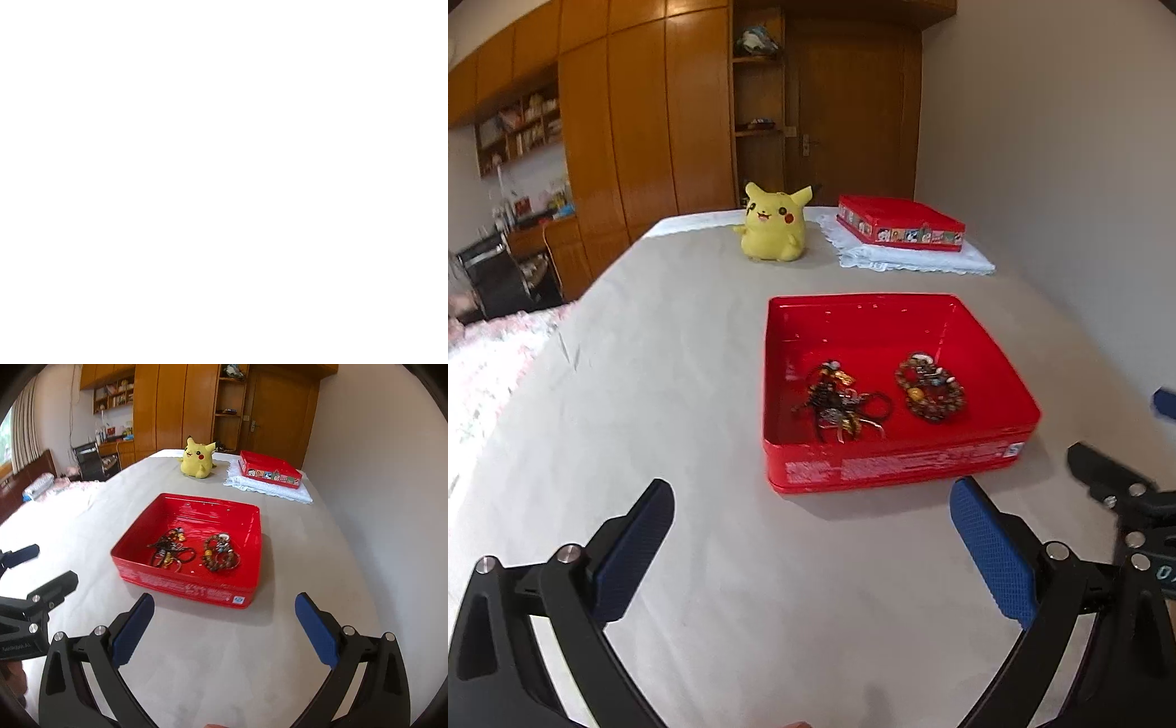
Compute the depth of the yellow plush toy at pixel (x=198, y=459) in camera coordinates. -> Depth: 0.563 metres.
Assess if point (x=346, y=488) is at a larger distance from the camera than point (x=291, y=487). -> Yes
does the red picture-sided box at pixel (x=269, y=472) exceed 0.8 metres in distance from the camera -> No
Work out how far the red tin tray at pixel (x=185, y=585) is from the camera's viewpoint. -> The red tin tray at pixel (x=185, y=585) sits about 0.246 metres away.
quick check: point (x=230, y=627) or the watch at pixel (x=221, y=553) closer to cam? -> Point (x=230, y=627) is in front.
